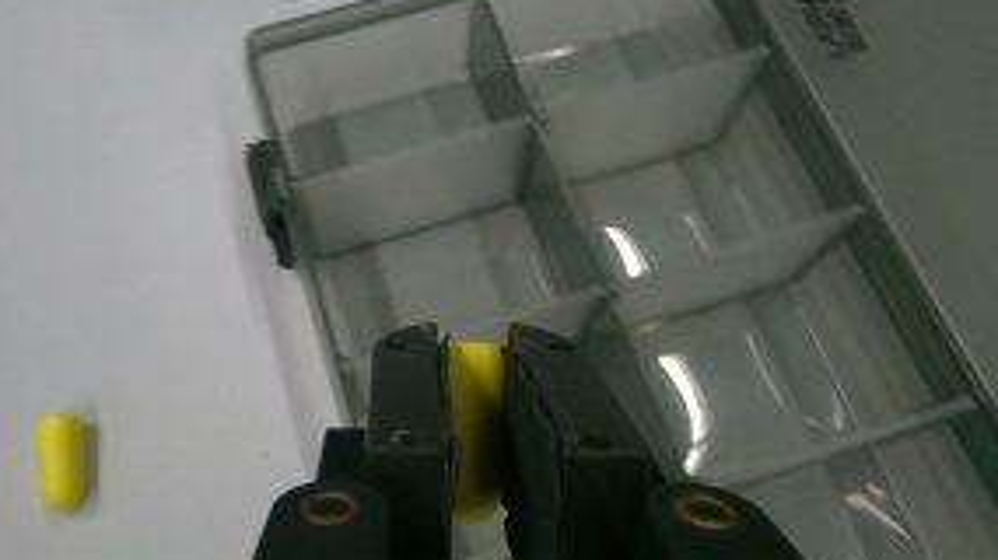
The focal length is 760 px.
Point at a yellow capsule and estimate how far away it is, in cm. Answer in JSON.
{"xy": [57, 428], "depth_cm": 20.2}
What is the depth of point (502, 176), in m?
0.210
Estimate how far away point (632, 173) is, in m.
0.227
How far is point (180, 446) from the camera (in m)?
0.210
